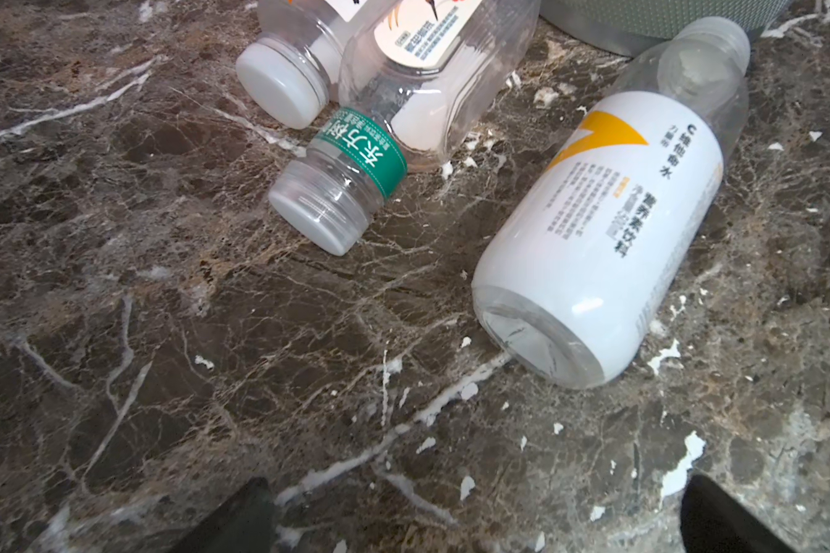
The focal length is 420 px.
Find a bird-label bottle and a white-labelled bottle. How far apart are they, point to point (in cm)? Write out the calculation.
Bird-label bottle: at (426, 64), depth ≈ 17.8 cm
White-labelled bottle: at (582, 257), depth ≈ 13.7 cm
Gap in the image plane ≈ 9.5 cm
Depth gap = 17.8 − 13.7 = 4.1 cm
Straight-line distance = √(gap in the image plane² + depth gap²) = √(9.5² + 4.1²) = 10.3 cm
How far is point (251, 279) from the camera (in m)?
0.201
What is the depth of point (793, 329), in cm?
20.5
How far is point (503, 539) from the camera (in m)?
0.168
